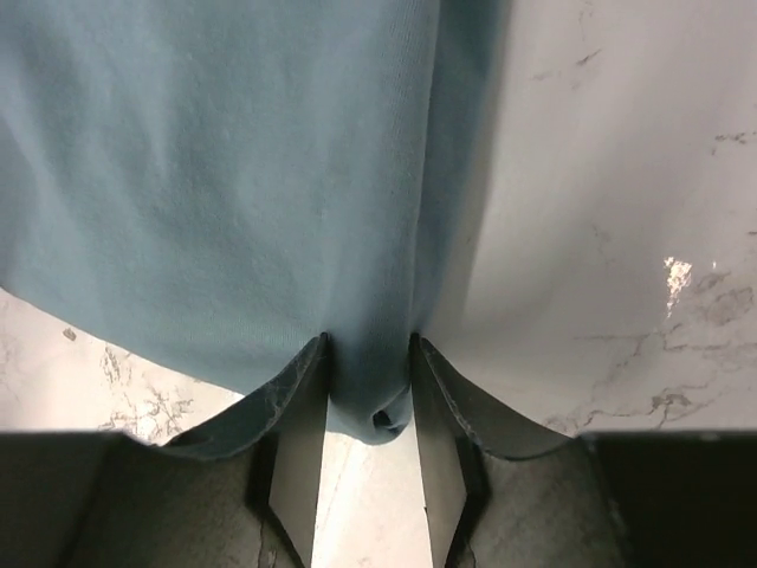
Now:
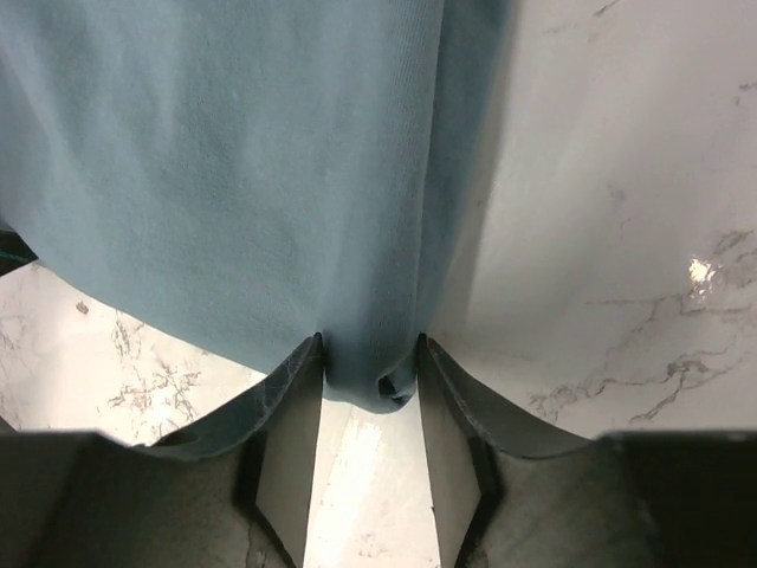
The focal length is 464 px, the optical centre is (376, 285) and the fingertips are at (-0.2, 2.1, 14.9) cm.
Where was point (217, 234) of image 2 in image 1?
[210, 271]
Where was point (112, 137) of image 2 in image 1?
[103, 173]
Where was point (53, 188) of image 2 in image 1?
[40, 222]
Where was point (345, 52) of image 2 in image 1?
[334, 94]
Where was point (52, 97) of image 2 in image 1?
[38, 132]
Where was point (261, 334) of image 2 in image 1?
[260, 362]
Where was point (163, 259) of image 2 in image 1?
[157, 295]
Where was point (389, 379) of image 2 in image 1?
[385, 412]
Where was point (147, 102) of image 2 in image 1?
[138, 139]
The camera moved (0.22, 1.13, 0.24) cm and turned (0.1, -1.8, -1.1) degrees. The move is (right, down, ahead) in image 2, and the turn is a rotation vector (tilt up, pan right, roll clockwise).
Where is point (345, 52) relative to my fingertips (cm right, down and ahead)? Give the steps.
Same point in image 1: (334, 94)
Lens distortion: small
Without the rotation = (334, 94) rotated by (-0.1, 1.8, 1.1) degrees = (352, 95)
Shift in y = 95 − 52 = 43 px
Pixels from centre = 95 − 285 = -190 px
Depth = (focal length × move down − pixels from centre × move ahead) / shift = (464 × 1.13 − (-190) × 0.24) / 43 = (524.32 − (-45.6)) / 43 = 569.92 / 43 = 13.3 cm
Right of the camera = (x − centre x) × depth / focal length = (345 − 376) × 13.3 / 464 = -0.9 cm
Down from the camera = (y − centre y) × depth / focal length = (52 − 285) × 13.3 / 464 = -6.7 cm
From the fingertips = (right, down, depth) − fingertips = (-0.9, -6.7, 13.3) − (-0.2, 2.1, 14.9) = (-0.7, -8.8, -1.6) cm
Between the fingers? no
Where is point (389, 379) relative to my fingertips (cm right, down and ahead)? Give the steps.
Same point in image 1: (385, 412)
Lens distortion: small
Without the rotation = (385, 412) rotated by (-0.1, 1.8, 1.1) degrees = (397, 413)
Shift in y = 413 − 379 = 34 px
Pixels from centre = 413 − 285 = 128 px
Depth = (focal length × move down − pixels from centre × move ahead) / shift = (464 × 1.13 − 128 × 0.24) / 34 = (524.32 − 30.72) / 34 = 493.6 / 34 = 14.5 cm
Right of the camera = (x − centre x) × depth / focal length = (389 − 376) × 14.5 / 464 = 0.4 cm
Down from the camera = (y − centre y) × depth / focal length = (379 − 285) × 14.5 / 464 = 2.9 cm
From the fingertips = (right, down, depth) − fingertips = (0.4, 2.9, 14.5) − (-0.2, 2.1, 14.9) = (0.6, 0.8, -0.4) cm
Between the fingers? yes
